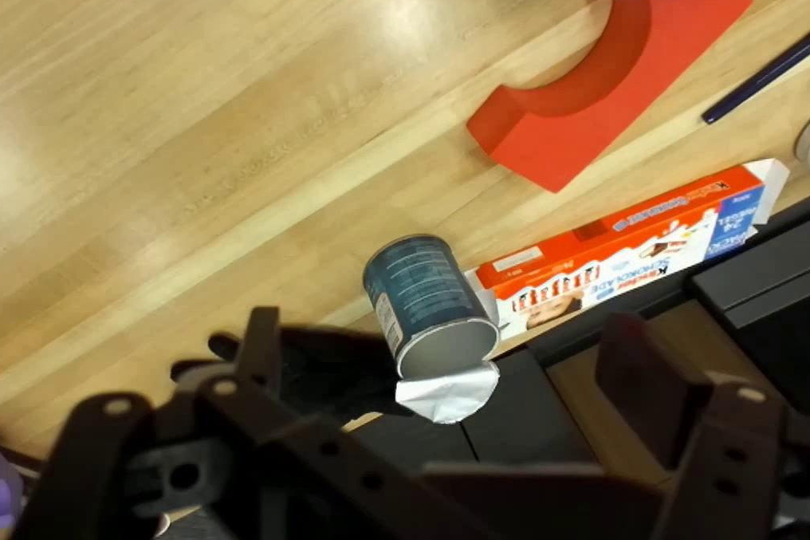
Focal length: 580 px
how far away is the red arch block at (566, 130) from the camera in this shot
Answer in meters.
I'd estimate 0.354 meters.
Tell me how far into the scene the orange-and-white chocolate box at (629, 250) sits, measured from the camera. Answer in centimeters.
48.3 centimeters or so.
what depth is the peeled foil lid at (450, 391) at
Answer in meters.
Somewhere near 0.425 meters.
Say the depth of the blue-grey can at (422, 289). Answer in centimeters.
About 40.5 centimeters.
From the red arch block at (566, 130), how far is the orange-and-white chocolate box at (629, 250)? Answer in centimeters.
Best guess: 17.9 centimeters.
